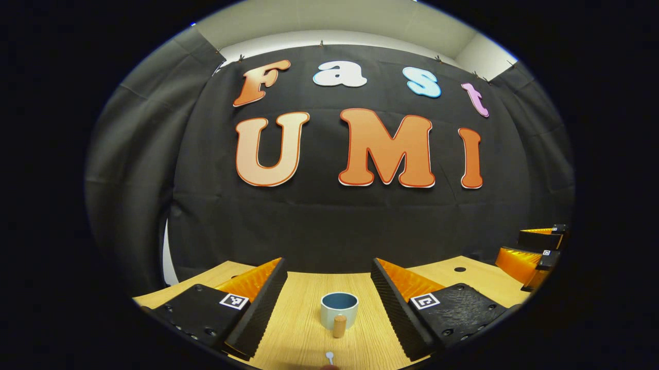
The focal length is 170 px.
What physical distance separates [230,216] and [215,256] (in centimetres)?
28.3

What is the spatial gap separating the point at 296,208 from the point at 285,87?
643 millimetres

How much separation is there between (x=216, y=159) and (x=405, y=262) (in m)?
0.987

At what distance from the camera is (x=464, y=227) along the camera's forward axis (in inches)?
21.79

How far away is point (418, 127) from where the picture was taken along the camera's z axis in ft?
1.839

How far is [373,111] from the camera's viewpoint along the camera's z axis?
603mm

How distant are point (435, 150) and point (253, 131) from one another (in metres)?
0.767

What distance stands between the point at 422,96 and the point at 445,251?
2.650 feet

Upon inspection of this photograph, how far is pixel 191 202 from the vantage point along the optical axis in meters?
0.575

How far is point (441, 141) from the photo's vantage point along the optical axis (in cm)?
53.8

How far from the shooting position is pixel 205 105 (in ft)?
1.969

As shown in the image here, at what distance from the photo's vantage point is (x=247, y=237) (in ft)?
2.082

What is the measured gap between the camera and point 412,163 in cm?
57.2

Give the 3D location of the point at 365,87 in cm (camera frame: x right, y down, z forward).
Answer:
(17.0, -54.2, 62.6)

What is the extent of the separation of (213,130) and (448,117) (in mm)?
1105

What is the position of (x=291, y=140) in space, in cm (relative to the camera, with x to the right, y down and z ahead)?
(-14.9, -21.7, 62.0)

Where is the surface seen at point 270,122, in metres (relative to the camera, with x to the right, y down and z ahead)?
(-0.254, -0.322, 0.626)

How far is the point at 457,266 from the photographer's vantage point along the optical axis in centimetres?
47.2

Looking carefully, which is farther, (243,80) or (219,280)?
(243,80)

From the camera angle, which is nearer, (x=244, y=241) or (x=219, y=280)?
(x=219, y=280)
